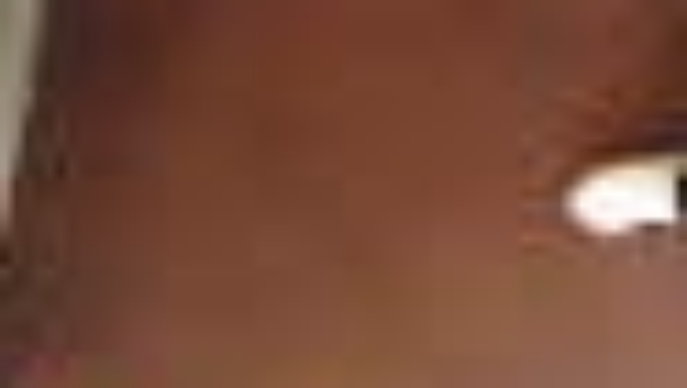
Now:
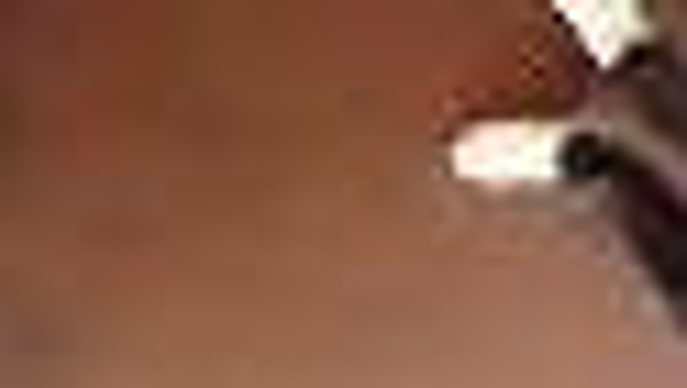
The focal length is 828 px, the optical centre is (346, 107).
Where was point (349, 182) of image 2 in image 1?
[473, 246]
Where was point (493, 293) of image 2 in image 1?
[635, 354]
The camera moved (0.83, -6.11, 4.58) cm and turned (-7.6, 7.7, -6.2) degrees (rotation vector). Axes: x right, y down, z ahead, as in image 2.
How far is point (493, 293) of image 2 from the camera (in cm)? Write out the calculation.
Same point in image 1: (635, 354)
Lens distortion: too large to triangulate
Depth by eye: about 151.2 cm
